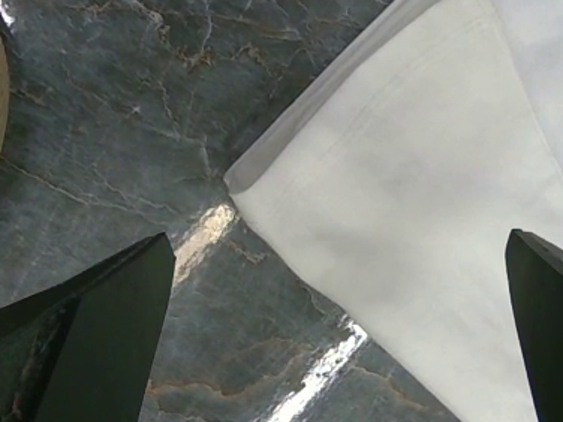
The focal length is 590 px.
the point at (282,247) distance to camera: 0.224 m
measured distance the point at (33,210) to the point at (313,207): 0.097 m
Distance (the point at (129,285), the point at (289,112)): 0.117 m
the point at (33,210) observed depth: 0.206 m
